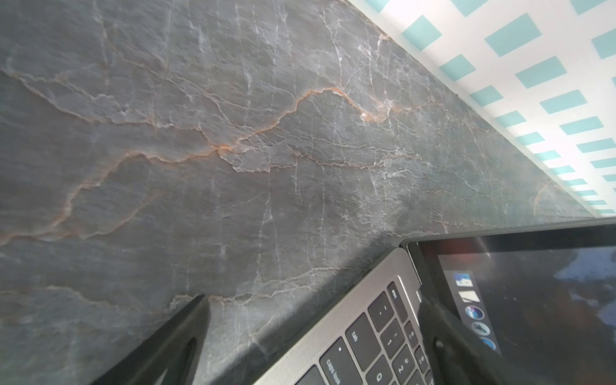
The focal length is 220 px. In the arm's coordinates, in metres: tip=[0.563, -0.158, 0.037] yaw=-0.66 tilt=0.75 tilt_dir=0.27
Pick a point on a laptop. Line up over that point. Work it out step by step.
Laptop: pixel (525, 284)
Going straight down, the gripper lands at: (291, 292)
Gap right in the picture: about 0.106 m
Gap up in the picture: about 0.004 m
Picture right, in the arm's axes = (cos(yaw), sin(yaw)) = (cos(-0.66), sin(-0.66)) = (0.790, -0.613)
Picture up, in the arm's axes = (-sin(yaw), cos(yaw)) = (0.613, 0.790)
Move = gap right * picture right + gap up * picture up = 0.106 * (0.790, -0.613) + 0.004 * (0.613, 0.790) = (0.086, -0.062) m
Target = tip + move = (0.563, -0.158) + (0.086, -0.062) = (0.649, -0.220) m
Length of the move = sqrt(0.086^2 + (-0.062)^2) = 0.106 m
Lined up before the move (within 0.02 m)? 0.106 >= 0.02, so no
